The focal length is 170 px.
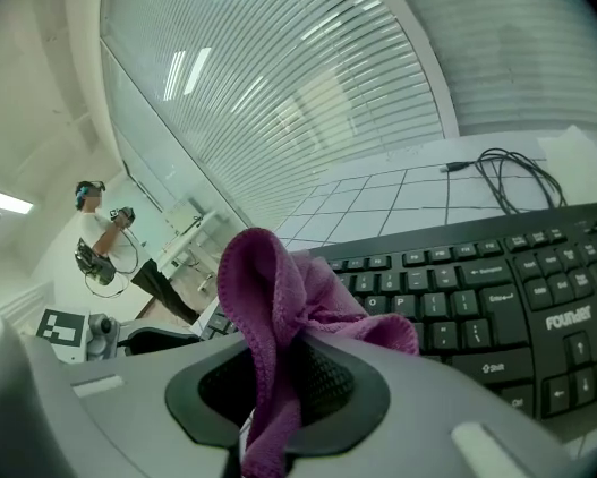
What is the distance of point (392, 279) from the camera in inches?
4.60

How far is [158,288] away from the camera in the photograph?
1127mm

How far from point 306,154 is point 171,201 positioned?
7.111ft

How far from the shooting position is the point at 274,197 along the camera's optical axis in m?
0.82

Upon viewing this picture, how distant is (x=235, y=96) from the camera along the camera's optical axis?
483 mm

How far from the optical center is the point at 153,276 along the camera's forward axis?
43.16 inches

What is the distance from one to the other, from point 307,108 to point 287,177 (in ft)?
0.95

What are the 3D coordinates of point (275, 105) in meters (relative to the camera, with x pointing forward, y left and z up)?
(0.457, 0.062, 0.416)

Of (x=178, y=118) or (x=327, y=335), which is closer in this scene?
(x=327, y=335)

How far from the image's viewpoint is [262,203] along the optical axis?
0.91 m

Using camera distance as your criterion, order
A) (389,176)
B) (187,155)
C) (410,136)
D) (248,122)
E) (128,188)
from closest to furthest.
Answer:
(389,176) → (410,136) → (248,122) → (187,155) → (128,188)

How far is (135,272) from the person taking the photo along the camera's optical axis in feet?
3.33

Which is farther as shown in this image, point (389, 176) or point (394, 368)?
point (389, 176)

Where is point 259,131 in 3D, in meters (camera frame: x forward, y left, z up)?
(0.564, 0.134, 0.396)

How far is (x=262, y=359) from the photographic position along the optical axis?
0.07m

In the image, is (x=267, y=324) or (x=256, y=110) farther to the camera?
(x=256, y=110)

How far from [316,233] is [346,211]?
0.198 feet

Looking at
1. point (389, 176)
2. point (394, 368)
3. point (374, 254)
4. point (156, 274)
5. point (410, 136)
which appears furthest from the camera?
point (156, 274)

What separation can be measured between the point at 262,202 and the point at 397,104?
2.417 ft

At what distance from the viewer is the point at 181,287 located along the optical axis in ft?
7.91

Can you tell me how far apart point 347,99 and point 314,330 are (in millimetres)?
492

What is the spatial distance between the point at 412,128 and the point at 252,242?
1.504 feet

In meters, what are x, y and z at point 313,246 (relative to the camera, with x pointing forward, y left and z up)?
(0.242, -0.021, -0.010)
